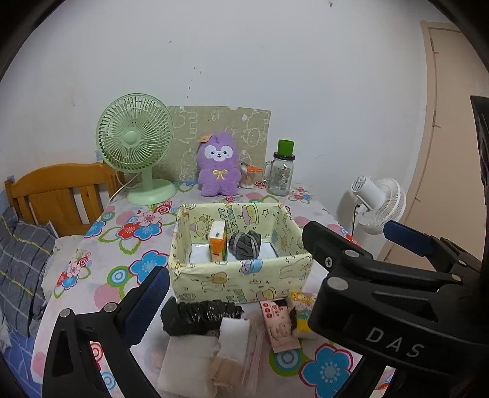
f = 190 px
### What distance separates the yellow cartoon-print fabric box @ <241, 281> from the camera?
9.2 in

### Determine the physical width of the purple plush @ <218, 167>.
4.8 in

### Which is closer to the camera if you compare the green desk fan @ <134, 147> and the green lid @ <285, 148>?
the green desk fan

### Straight-line distance, the green lid @ <285, 148> to the black wrapped roll @ <195, 315>?
20.7 in

### I'm trying to tell which is farther from the camera, the small swab jar @ <247, 177> or the orange tissue pack @ <218, 241>.
the small swab jar

